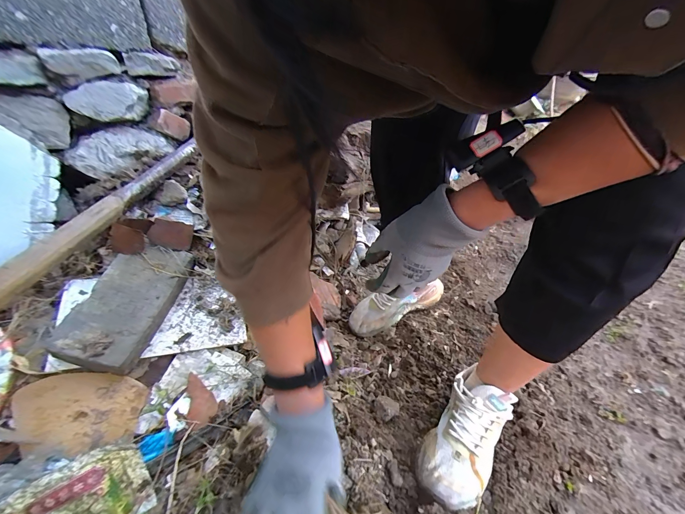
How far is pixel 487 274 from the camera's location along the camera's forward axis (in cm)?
93.0

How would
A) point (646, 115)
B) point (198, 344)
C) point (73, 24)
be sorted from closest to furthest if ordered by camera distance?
point (646, 115), point (198, 344), point (73, 24)

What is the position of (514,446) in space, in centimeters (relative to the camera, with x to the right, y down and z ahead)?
(29.1, 32.1, 51.0)

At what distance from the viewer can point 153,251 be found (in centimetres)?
56.3

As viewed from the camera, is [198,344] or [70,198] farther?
[70,198]

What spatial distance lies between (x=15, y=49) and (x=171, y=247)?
1.728 feet

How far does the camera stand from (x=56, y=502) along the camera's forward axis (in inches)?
14.20

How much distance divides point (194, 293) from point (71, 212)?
0.375m

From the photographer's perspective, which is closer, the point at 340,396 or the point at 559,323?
the point at 559,323

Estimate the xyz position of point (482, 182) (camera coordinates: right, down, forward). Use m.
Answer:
(0.143, -0.076, 0.305)

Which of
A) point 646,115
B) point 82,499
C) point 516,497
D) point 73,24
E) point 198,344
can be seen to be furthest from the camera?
point 73,24

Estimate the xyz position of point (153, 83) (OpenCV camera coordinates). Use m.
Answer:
(-0.456, -0.418, 0.726)

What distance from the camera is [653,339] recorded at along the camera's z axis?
73.1cm

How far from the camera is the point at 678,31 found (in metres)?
0.128

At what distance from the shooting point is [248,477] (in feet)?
1.351

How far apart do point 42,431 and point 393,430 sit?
1.660 feet

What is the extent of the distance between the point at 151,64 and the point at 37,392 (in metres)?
0.701

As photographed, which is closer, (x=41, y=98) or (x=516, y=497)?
(x=516, y=497)

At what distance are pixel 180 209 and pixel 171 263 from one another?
15.4 centimetres

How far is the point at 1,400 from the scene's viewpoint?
0.418m

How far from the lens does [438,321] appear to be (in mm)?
724

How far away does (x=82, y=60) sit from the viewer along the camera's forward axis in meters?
0.643

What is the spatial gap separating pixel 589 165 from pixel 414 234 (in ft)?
0.540
